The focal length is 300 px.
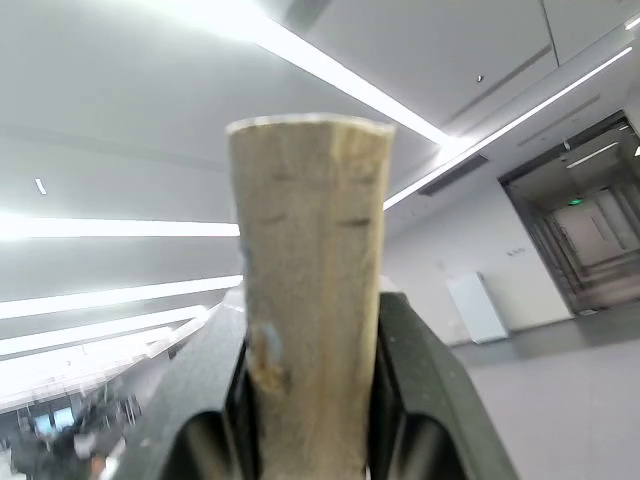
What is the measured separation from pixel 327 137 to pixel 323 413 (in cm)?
5.4

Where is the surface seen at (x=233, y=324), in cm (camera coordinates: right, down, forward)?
(-1.9, 1.5, 6.8)

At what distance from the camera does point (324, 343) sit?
0.06m

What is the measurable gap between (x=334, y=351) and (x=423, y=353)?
0.02 meters

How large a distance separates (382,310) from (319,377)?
0.83 inches

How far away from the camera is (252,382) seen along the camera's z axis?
0.06 metres

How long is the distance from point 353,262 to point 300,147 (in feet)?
0.08

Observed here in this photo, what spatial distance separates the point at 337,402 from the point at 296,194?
4.3 centimetres

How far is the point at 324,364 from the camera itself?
0.201 ft

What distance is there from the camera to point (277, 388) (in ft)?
0.20

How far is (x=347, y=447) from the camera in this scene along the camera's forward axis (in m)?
0.06

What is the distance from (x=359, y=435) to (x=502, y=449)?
27 mm

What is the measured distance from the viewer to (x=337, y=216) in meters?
0.06

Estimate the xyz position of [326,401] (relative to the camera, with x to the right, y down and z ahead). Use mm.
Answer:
(2, 29, 62)

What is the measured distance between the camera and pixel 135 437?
0.168ft

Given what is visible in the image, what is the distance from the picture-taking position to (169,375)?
59 mm

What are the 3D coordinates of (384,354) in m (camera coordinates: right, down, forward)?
(0.014, 0.020, 0.062)

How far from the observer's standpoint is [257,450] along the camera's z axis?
0.07m
